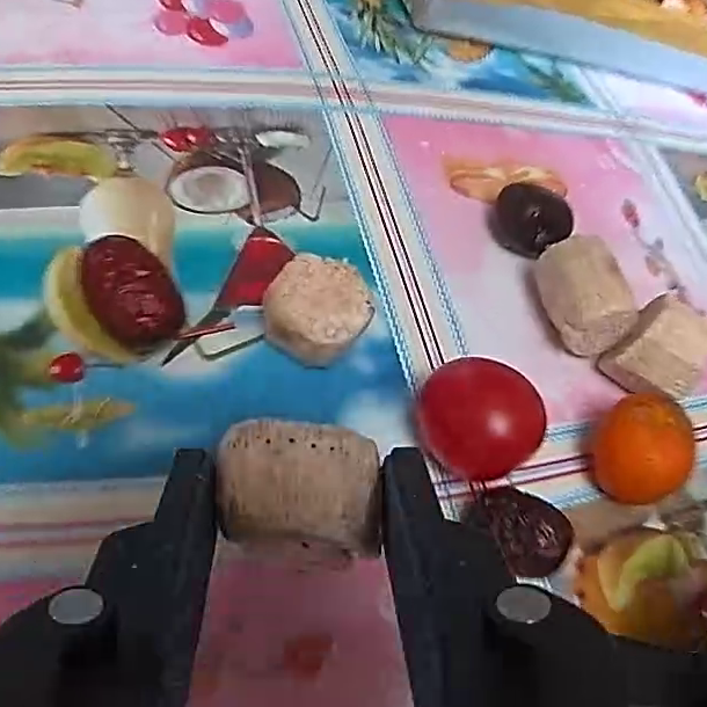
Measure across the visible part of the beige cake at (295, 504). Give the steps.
Real span ≈ 2.2 cm
Endpoints: (290, 551), (304, 422)
Span in pixels = √((304 − 290)² + (551 − 422)²) = 130 px
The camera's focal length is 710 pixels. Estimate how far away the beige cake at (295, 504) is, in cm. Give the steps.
Depth = focal length × real span / span in pixels = 710 × 2.2 / 130 = 12.0 cm
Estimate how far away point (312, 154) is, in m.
0.235
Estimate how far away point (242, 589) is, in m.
0.145
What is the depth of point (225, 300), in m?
0.191
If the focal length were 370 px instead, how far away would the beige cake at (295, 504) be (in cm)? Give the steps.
Depth = focal length × real span / span in pixels = 370 × 2.2 / 130 = 6.3 cm
